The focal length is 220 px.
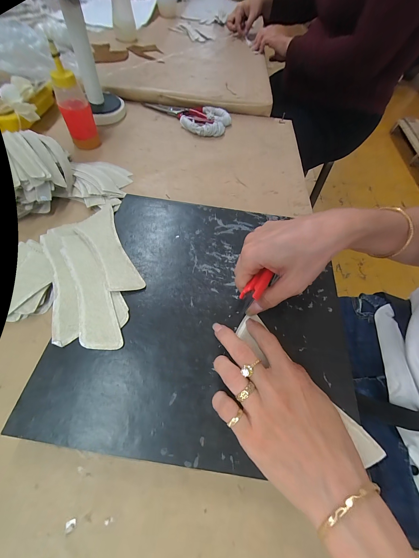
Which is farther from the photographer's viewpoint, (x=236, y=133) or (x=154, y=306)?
(x=236, y=133)

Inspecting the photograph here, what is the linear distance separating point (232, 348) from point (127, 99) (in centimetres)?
64.8

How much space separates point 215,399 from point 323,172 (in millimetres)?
1103

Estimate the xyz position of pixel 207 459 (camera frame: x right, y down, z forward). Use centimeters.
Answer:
(-0.2, 14.9, 19.1)

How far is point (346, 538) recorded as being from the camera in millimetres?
140

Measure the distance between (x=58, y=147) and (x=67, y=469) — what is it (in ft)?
1.37

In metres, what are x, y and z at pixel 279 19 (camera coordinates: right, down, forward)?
(0.267, -1.005, 0.840)

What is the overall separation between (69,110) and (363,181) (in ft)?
6.59

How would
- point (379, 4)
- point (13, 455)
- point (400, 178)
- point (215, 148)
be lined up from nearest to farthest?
1. point (13, 455)
2. point (215, 148)
3. point (379, 4)
4. point (400, 178)

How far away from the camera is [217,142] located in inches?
18.64

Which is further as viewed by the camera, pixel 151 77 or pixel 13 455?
pixel 151 77

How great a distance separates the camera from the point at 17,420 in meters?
0.19

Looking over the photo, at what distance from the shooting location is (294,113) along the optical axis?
697 mm

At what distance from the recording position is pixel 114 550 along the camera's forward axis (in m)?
0.18

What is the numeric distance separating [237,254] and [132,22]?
853mm

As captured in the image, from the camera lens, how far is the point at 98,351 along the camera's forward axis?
22.4 centimetres

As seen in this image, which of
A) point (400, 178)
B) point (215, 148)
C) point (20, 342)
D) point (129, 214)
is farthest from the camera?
point (400, 178)

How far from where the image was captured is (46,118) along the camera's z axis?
1.465 ft

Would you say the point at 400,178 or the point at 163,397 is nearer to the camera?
the point at 163,397

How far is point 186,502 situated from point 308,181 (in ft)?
6.12

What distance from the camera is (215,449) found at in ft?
0.64

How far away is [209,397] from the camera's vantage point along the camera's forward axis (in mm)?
213

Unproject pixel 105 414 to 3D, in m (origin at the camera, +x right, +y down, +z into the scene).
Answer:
(-0.092, 0.120, 0.200)
